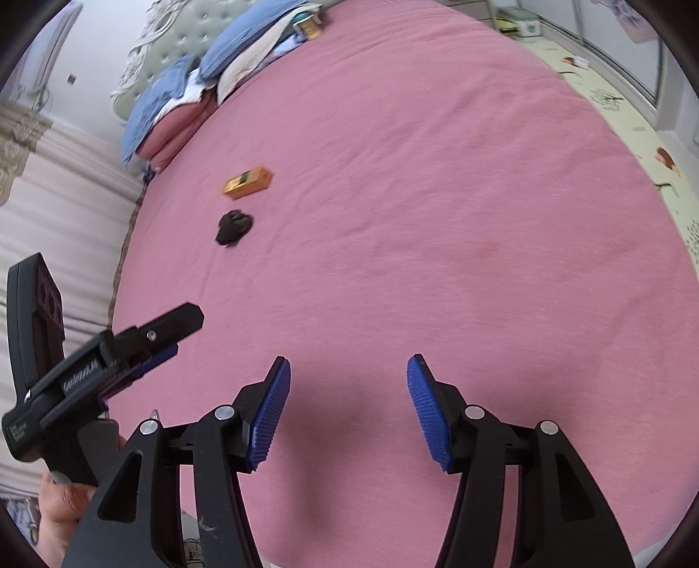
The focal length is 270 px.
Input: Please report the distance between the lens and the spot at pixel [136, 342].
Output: The spot at pixel [136, 342] sits about 97 millimeters away.
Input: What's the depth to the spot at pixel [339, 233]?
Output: Looks like 355 millimeters.
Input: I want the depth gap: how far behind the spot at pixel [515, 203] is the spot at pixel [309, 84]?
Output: by 317 millimeters
